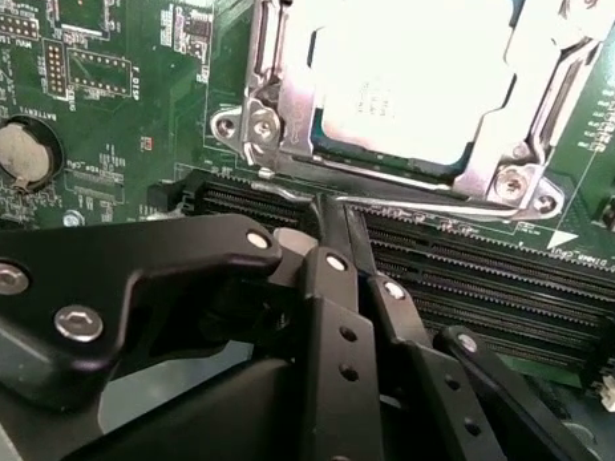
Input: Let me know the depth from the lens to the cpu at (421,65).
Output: The camera is 132 millimeters from the cpu at (421,65).
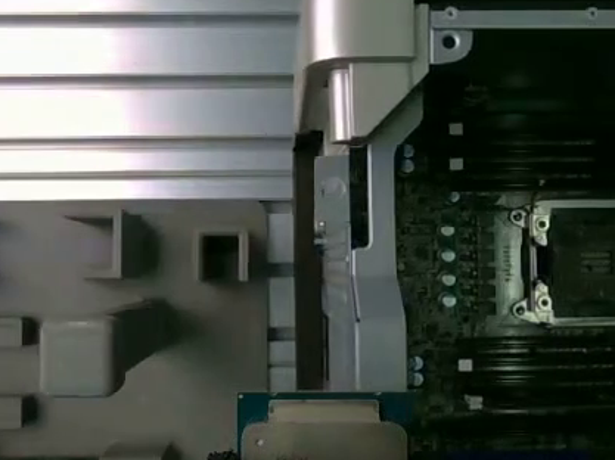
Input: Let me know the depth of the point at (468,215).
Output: The camera is 352 millimeters from the point at (468,215).
